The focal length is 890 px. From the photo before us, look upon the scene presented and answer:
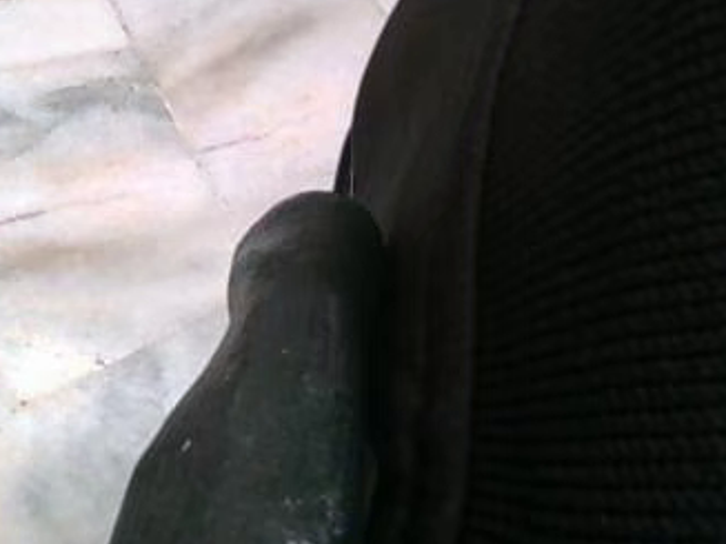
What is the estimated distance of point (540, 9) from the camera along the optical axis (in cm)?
6.5

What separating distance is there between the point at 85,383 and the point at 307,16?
0.540 m

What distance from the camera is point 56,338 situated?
869 mm

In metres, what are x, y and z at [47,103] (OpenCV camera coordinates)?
(-0.352, -0.190, 1.004)

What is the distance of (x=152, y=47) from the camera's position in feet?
3.494

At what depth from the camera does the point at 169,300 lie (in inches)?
35.70

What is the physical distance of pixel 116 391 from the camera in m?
0.855

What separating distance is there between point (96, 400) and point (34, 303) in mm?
120

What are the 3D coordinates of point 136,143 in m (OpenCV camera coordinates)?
(-0.249, -0.143, 0.991)

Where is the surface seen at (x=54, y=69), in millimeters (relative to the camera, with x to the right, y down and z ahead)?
(-354, -233, 1028)

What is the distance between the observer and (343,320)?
0.068 m

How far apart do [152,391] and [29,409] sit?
0.355 feet

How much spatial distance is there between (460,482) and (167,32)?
1092mm

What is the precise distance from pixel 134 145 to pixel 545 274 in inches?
38.47

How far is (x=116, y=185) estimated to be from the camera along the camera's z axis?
96.1cm

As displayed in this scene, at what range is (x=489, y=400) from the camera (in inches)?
2.40

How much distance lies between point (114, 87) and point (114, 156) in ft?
0.323

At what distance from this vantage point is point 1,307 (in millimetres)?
876
